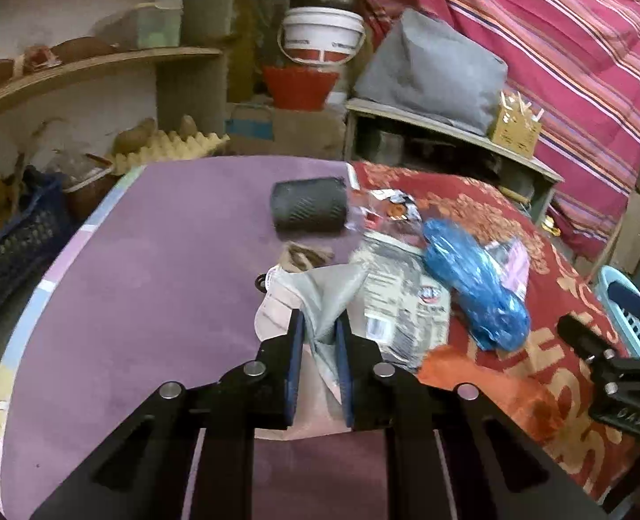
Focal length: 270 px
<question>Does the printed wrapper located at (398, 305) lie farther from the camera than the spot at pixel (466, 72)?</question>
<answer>Nope.</answer>
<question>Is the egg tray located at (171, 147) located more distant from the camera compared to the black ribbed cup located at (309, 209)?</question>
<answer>Yep.</answer>
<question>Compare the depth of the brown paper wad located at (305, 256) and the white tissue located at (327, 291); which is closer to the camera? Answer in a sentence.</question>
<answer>Weighing the brown paper wad located at (305, 256) against the white tissue located at (327, 291) for camera distance, the nearer is the white tissue.</answer>
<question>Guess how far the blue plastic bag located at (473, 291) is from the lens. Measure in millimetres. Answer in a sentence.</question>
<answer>The depth of the blue plastic bag located at (473, 291) is 187 millimetres.</answer>
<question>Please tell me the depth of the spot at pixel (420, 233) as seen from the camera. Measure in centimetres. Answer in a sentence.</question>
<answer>The estimated depth of the spot at pixel (420, 233) from the camera is 24.3 centimetres.</answer>
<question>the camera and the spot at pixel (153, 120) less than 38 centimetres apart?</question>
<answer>Nope.</answer>
